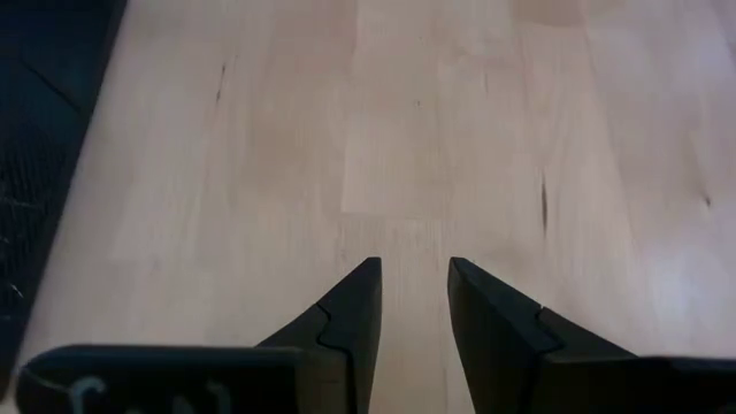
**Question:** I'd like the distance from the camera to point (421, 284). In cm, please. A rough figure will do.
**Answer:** 16 centimeters

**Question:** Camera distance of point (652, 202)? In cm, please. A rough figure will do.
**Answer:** 19 centimeters

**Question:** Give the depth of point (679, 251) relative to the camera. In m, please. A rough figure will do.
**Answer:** 0.18 meters

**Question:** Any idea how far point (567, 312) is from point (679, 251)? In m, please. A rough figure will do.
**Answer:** 0.07 meters

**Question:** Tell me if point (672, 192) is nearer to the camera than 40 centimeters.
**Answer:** Yes

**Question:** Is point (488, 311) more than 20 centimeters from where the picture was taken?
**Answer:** No

